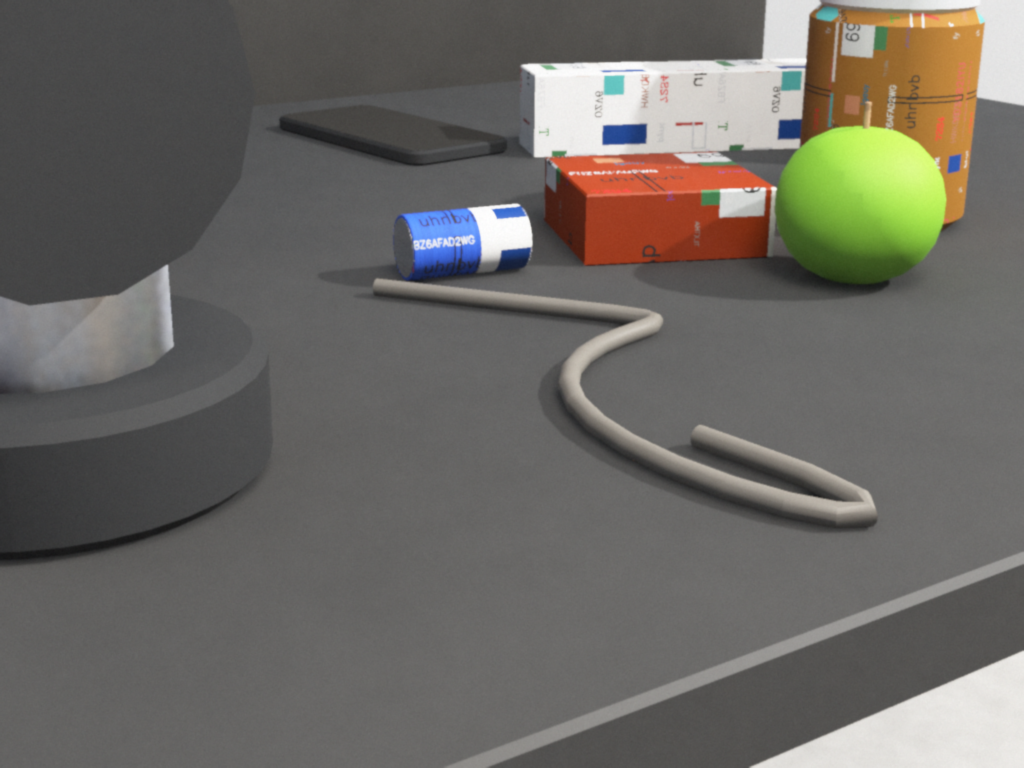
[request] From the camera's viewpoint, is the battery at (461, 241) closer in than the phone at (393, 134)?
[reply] Yes.
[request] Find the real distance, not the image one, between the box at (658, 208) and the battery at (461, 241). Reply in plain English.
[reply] I get 8.6 centimeters.
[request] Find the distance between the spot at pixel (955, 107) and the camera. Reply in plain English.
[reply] Approximately 65.4 centimeters.
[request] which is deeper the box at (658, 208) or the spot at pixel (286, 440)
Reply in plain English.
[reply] Probably the box at (658, 208).
